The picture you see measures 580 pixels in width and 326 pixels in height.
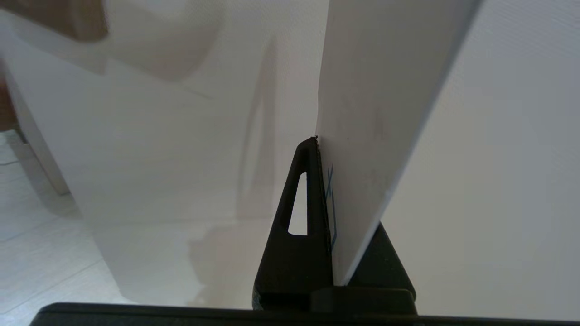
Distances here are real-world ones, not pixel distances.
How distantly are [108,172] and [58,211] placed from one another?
82.9cm

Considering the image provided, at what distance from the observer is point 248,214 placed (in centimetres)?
28.9

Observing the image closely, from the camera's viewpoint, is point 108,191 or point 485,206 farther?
point 108,191

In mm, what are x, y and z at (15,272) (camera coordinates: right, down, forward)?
(-747, 308, 805)

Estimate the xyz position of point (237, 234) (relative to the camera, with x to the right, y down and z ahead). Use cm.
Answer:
(-5.7, 8.1, 32.6)

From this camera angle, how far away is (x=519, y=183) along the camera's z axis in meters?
0.183

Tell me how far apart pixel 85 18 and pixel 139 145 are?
0.108 meters

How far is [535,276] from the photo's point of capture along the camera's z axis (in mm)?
223

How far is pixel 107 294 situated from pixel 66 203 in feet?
1.128

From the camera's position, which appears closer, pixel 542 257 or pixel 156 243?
pixel 542 257

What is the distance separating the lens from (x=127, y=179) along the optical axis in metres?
0.317

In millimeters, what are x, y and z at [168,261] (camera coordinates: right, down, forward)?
(-191, 159, 465)

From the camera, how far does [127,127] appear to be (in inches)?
9.94

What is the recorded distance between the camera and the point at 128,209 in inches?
14.68

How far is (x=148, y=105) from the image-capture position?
8.83 inches

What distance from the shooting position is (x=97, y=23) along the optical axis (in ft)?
0.624

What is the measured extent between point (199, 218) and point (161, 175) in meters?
0.069

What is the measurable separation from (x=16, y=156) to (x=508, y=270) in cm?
134.8

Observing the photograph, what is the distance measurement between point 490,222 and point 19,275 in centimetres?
109.8

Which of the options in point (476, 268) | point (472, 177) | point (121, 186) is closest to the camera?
point (472, 177)

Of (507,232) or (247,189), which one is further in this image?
(247,189)

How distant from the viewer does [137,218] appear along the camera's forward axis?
0.383 m

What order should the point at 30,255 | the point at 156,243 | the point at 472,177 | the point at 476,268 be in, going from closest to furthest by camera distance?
the point at 472,177 → the point at 476,268 → the point at 156,243 → the point at 30,255
